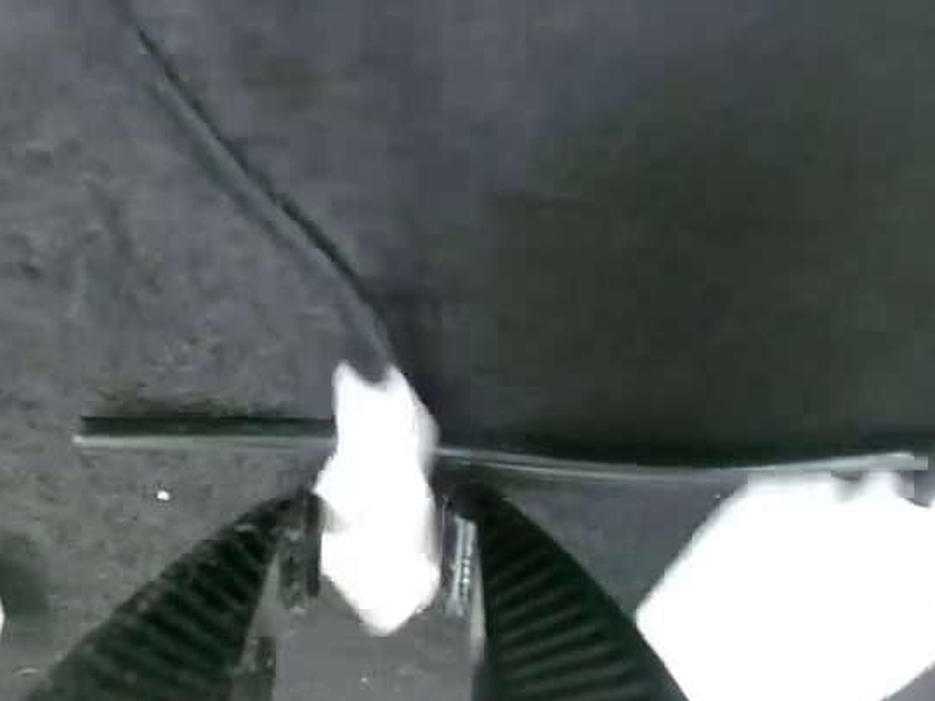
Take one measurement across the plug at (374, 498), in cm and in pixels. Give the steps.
True span ≈ 1.8 cm
Opposite edges: (318, 499), (434, 497)
Apparent span = √((434 − 318)² + (499 − 497)²) = 116 px
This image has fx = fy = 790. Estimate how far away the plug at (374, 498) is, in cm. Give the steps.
Depth = focal length × true span / apparent span = 790 × 1.8 / 116 = 12.3 cm
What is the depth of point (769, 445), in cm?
11.9
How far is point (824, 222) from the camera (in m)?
0.092
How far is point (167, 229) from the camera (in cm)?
9.6
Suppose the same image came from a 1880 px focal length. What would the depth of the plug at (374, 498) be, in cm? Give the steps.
Depth = focal length × true span / apparent span = 1880 × 1.8 / 116 = 29.2 cm
